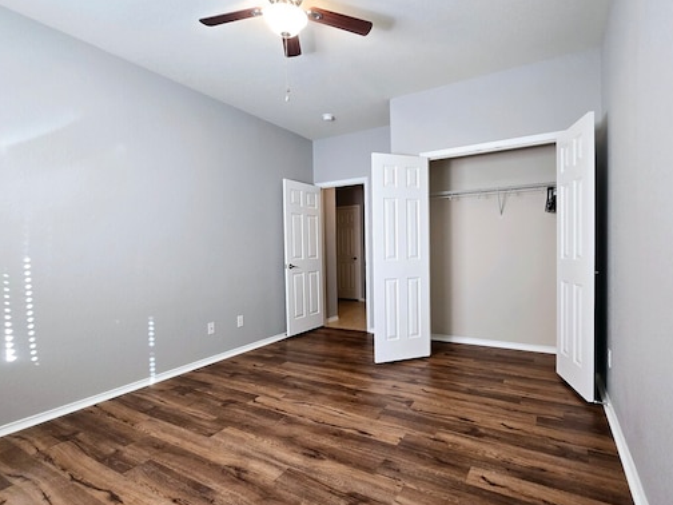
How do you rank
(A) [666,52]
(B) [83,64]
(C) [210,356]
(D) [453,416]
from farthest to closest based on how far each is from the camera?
1. (C) [210,356]
2. (B) [83,64]
3. (D) [453,416]
4. (A) [666,52]

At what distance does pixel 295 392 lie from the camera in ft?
8.74

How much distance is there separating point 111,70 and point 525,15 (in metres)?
3.16

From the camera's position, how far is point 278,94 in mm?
3411

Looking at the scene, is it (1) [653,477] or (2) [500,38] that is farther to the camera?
(2) [500,38]

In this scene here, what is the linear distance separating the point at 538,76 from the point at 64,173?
387cm

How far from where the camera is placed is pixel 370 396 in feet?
8.26

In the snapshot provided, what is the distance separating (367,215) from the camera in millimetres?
4427

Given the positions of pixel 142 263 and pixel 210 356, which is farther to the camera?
pixel 210 356

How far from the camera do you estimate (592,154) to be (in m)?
2.16

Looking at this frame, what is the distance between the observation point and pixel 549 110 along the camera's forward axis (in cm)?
277

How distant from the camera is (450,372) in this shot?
9.55 feet

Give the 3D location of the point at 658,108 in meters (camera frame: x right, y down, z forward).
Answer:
(1.18, -0.52, 1.16)

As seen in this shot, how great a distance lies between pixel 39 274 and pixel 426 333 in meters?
3.20

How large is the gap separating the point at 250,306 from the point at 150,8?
281 cm

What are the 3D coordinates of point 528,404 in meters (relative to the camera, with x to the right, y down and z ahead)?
(1.36, 1.08, 2.26)

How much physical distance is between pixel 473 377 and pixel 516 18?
274 cm

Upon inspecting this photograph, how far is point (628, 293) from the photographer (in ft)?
5.31

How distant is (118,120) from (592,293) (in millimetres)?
3849

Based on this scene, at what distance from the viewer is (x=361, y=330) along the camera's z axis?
15.3ft

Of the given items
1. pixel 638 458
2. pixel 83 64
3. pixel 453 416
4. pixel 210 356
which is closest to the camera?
pixel 638 458

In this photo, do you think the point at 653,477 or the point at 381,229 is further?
the point at 381,229

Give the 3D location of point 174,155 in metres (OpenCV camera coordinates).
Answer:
(-1.52, -0.91, 3.20)
